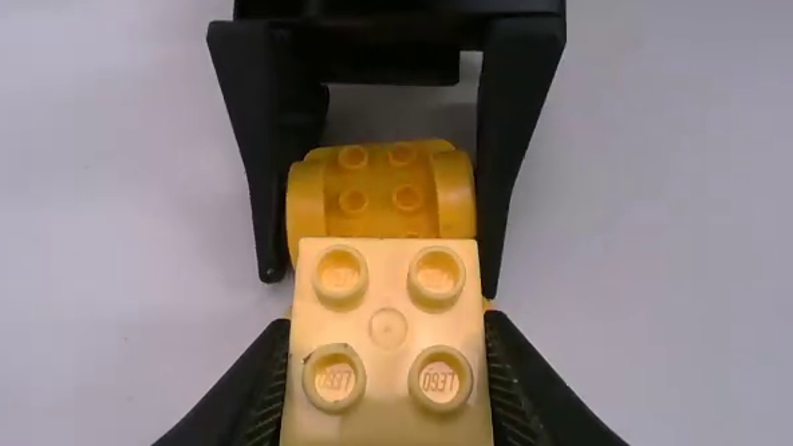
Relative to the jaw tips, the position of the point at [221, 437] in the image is lower.
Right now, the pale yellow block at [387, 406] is 16 mm from the gripper tips.
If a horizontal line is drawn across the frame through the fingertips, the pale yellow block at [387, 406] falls below it.
